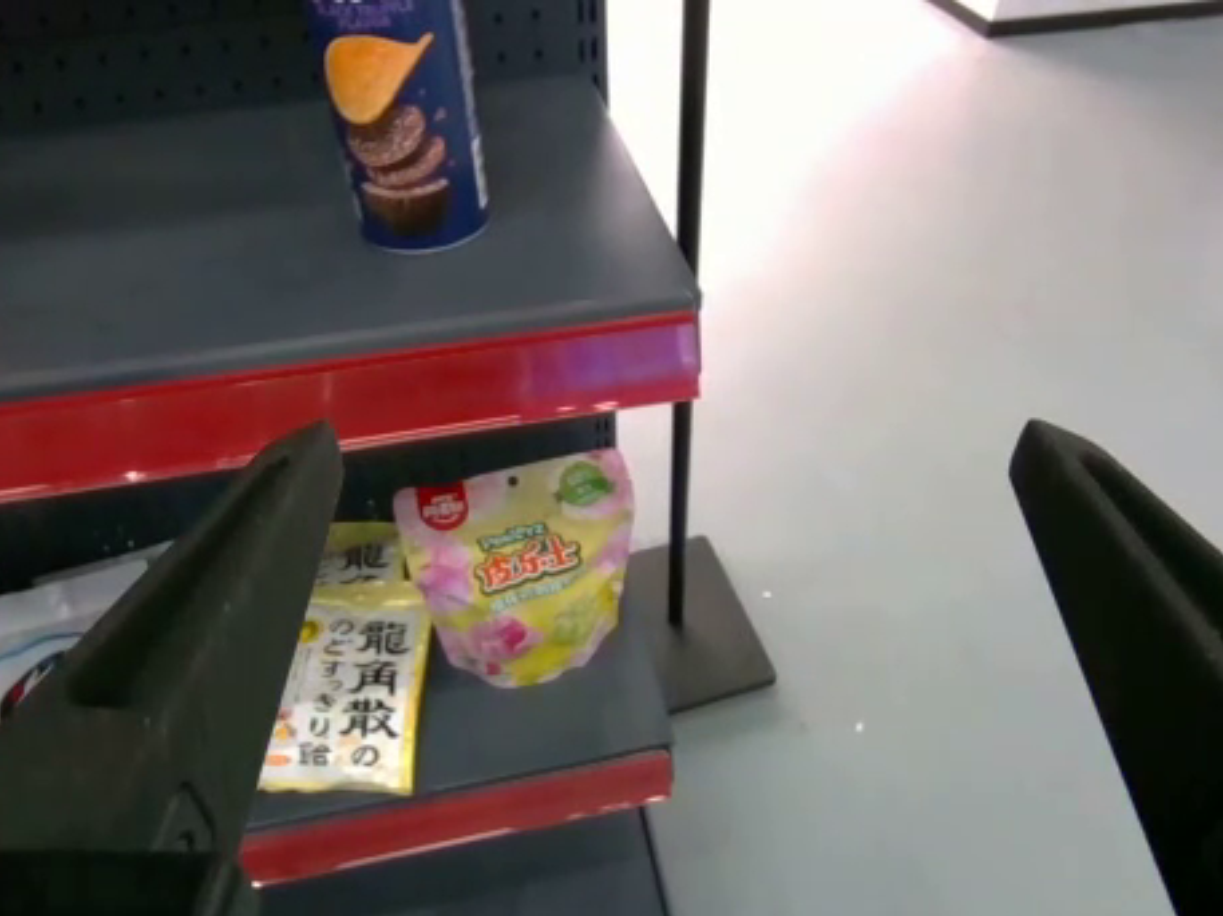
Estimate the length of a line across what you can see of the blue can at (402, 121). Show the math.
Actual size: about 6.4 cm
Edge pixels: (337, 130), (475, 111)
Size in pixels = sqrt((475 - 337)^2 + (130 - 111)^2) = 139 px
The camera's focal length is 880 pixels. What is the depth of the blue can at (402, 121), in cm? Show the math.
Depth = focal length * actual size / size in pixels = 880 * 6.4 / 139 = 40.5 cm
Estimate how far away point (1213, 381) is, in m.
1.883
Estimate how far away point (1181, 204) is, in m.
2.351
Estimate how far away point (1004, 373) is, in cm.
189.7
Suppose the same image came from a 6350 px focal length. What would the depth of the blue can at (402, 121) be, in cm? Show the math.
Depth = focal length * actual size / size in pixels = 6350 * 6.4 / 139 = 292.4 cm
